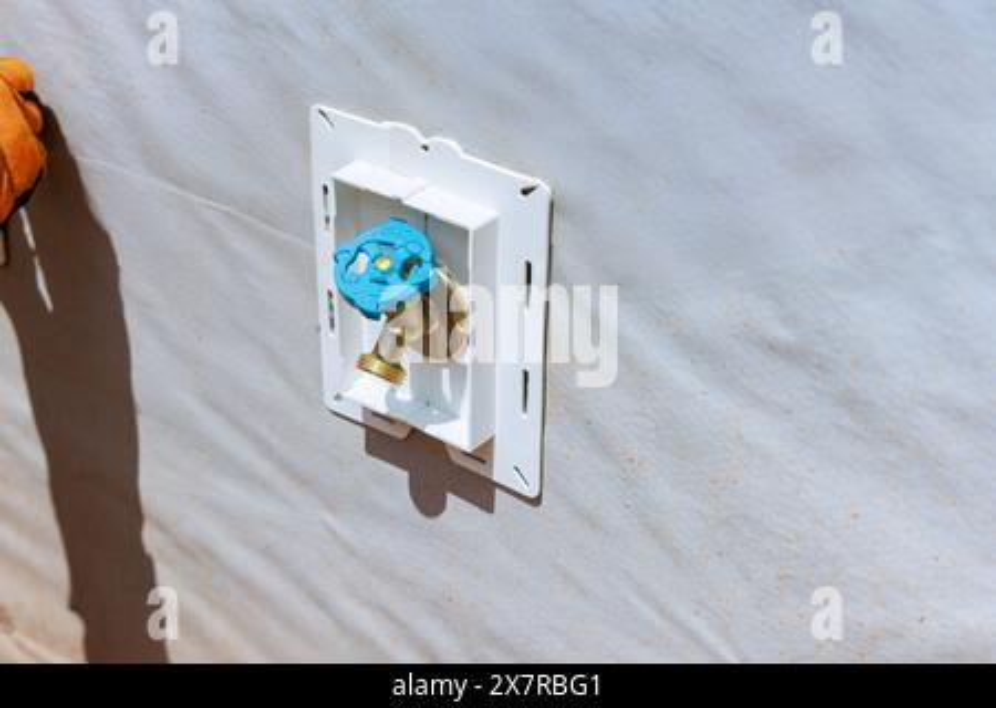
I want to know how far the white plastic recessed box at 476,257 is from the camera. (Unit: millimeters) 1262 millimeters
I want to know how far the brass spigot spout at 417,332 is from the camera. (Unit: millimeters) 1288 millimeters
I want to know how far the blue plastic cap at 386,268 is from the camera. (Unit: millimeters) 1250 millimeters
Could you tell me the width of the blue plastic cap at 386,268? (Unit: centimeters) 6.0 centimeters
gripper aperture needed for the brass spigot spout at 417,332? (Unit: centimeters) 4.0 centimeters
